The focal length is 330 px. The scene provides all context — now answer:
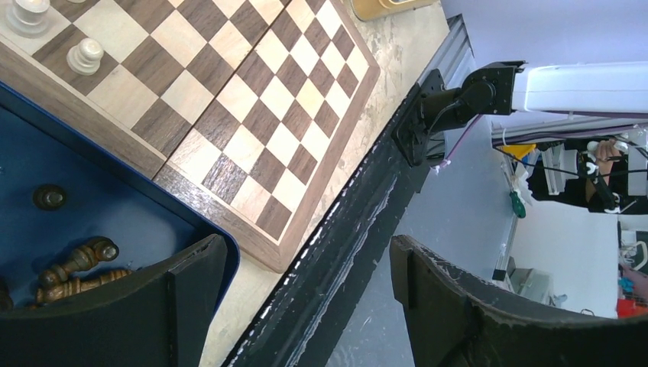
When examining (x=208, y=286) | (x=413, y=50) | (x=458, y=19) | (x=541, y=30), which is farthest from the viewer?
(x=458, y=19)

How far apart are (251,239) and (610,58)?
0.74 metres

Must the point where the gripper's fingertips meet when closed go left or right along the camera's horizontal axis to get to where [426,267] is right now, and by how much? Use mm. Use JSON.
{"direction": "right", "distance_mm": 39}

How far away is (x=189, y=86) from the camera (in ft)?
0.79

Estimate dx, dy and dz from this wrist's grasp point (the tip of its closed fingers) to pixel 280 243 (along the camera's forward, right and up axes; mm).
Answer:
(152, -37, -27)

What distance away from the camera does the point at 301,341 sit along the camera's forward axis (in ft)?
1.12

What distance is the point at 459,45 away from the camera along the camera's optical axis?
680 millimetres

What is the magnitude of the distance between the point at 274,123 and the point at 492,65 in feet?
1.12

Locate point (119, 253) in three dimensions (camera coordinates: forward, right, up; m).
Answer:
(0.224, -0.144, -0.046)

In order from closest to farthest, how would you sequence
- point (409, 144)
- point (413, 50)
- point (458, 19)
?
point (409, 144), point (413, 50), point (458, 19)

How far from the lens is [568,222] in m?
2.60

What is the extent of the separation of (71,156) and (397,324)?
16.99 inches

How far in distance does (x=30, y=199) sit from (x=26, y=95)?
0.06m

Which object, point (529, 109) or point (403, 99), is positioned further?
point (403, 99)

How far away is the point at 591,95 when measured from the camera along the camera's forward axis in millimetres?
379

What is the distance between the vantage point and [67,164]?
20.3 cm

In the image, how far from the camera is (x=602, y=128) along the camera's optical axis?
0.66 metres

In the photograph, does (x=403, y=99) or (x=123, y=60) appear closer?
(x=123, y=60)

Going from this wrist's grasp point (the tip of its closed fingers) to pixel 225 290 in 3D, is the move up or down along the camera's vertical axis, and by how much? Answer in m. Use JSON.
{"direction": "down", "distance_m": 0.045}

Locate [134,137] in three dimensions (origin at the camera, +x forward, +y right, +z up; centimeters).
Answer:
(21.3, -12.7, 3.2)

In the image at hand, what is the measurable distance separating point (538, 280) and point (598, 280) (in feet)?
1.71

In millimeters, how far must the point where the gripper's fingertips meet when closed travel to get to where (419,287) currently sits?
54

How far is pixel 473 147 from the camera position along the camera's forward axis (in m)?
0.71

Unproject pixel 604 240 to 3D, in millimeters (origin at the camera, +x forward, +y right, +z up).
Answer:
(2445, 2077, -405)

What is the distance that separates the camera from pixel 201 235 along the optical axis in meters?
0.27

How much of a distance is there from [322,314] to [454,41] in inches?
23.15
